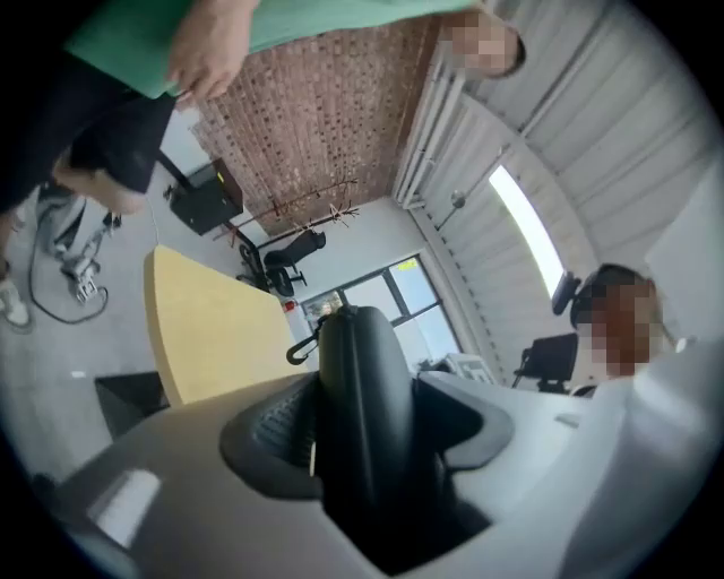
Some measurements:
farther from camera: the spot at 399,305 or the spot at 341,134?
spot at 399,305

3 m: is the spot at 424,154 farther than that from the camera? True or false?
False

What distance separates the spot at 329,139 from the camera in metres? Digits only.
1.41

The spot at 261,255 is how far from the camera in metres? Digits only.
2.35

